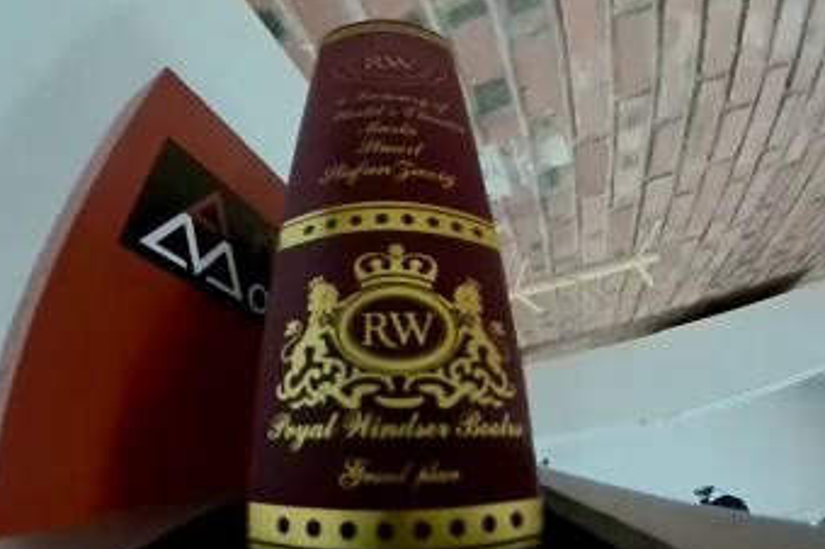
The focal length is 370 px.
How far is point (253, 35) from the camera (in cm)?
26.6
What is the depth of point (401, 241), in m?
0.101
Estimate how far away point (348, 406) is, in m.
0.087
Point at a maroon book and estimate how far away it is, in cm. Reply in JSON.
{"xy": [391, 414], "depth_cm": 8.7}
